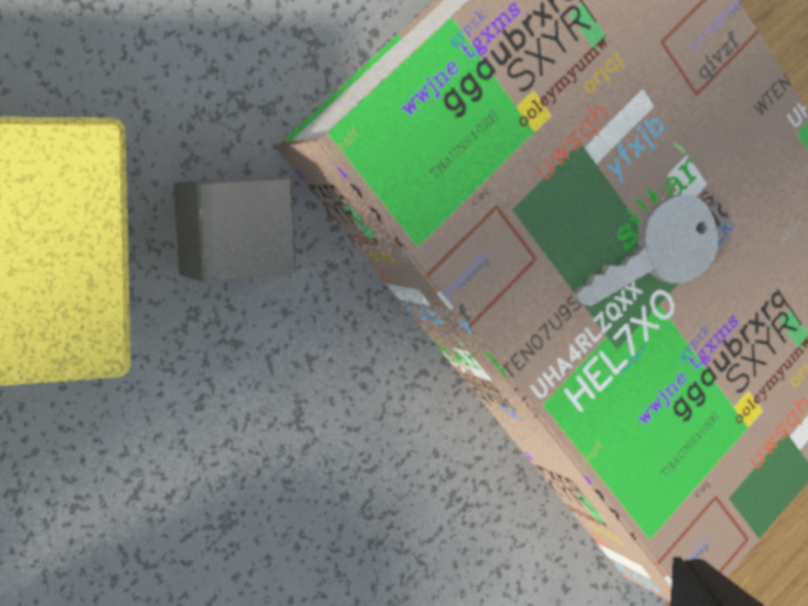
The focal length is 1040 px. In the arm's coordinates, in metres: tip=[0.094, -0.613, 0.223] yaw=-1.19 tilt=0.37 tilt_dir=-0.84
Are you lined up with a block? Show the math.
Block: at (235, 228)
Going straight down, the gripper lands at: (100, 395)
Gap right in the image ~ 0.033 m
Gap up in the image ~ 0.048 m
Image right, in the arm's axes = (cos(yaw), sin(yaw)) = (cos(-1.19), sin(-1.19)) = (0.372, -0.928)
Image up, in the arm's axes = (-sin(yaw), cos(yaw)) = (0.928, 0.372)
Move = gap right * image right + gap up * image up = 0.033 * (0.372, -0.928) + 0.048 * (0.928, 0.372) = (0.057, -0.013) m
Goal = tip + move = (0.094, -0.613) + (0.057, -0.013) = (0.151, -0.626) m
Length of the move = sqrt(0.057**2 + (-0.013)**2) = 0.058 m
Lined up (within 0.02 m)? 0.058 >= 0.02, so no
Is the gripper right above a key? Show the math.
Key: at (661, 248)
Going straight down, the gripper lands at: (100, 395)
Gap right in the image ~ 0.164 m
Gap up in the image ~ 0.038 m
Image right, in the arm's axes = (cos(yaw), sin(yaw)) = (cos(-1.19), sin(-1.19)) = (0.372, -0.928)
Image up, in the arm's axes = (-sin(yaw), cos(yaw)) = (0.928, 0.372)
Move = gap right * image right + gap up * image up = 0.164 * (0.372, -0.928) + 0.038 * (0.928, 0.372) = (0.096, -0.138) m
Goal = tip + move = (0.094, -0.613) + (0.096, -0.138) = (0.190, -0.751) m
Length of the move = sqrt(0.096**2 + (-0.138)**2) = 0.168 m
Lined up (within 0.02 m)? 0.168 >= 0.02, so no
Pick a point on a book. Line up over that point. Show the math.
Book: at (562, 192)
Going straight down, the gripper lands at: (100, 395)
Gap right in the image ~ 0.132 m
Gap up in the image ~ 0.055 m
Image right, in the arm's axes = (cos(yaw), sin(yaw)) = (cos(-1.19), sin(-1.19)) = (0.372, -0.928)
Image up, in the arm's axes = (-sin(yaw), cos(yaw)) = (0.928, 0.372)
Move = gap right * image right + gap up * image up = 0.132 * (0.372, -0.928) + 0.055 * (0.928, 0.372) = (0.100, -0.102) m
Goal = tip + move = (0.094, -0.613) + (0.100, -0.102) = (0.194, -0.715) m
Length of the move = sqrt(0.100**2 + (-0.102)**2) = 0.143 m
Already lined up (within 0.02 m)? 0.143 >= 0.02, so no
